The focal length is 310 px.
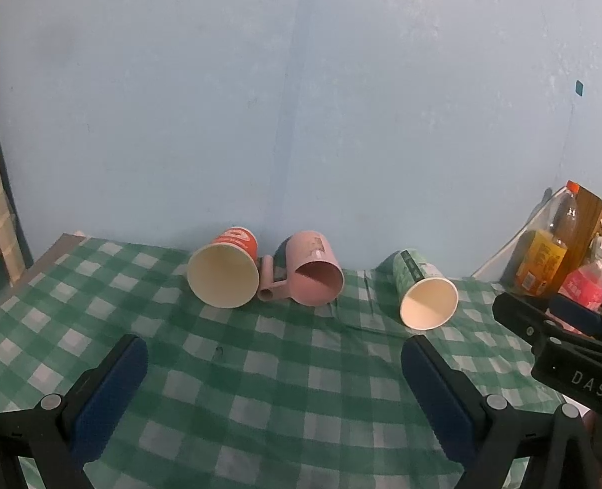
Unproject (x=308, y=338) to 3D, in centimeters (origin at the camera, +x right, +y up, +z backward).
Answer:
(1.0, -11.3, -35.8)

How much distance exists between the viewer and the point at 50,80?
0.306 metres

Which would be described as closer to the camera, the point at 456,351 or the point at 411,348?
the point at 411,348

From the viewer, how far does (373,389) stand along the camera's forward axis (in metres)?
0.305

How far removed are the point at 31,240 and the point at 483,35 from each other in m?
0.891

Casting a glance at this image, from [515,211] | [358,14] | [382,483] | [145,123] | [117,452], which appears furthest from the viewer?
[515,211]

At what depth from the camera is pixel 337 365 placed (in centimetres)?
32.9

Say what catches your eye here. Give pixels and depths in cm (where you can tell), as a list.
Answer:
- green paper cup (425,296): 44.8 cm
- orange paper cup (226,266): 35.5 cm
- pink mug (311,268)
- green checked tablecloth (275,389): 28.5 cm

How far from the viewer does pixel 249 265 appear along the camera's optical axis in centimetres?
35.4

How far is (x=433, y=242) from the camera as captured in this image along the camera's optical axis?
1.696 feet

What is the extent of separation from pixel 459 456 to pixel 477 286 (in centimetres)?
56.5

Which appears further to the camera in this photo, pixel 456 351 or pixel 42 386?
pixel 456 351

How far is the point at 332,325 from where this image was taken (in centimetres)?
38.6

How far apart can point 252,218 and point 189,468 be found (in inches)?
13.91

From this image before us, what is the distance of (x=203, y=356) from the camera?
0.980 feet

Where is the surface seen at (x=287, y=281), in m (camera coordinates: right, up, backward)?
(-0.017, -0.048, -0.391)

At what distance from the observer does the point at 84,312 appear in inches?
11.71

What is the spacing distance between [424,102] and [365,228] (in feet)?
0.725
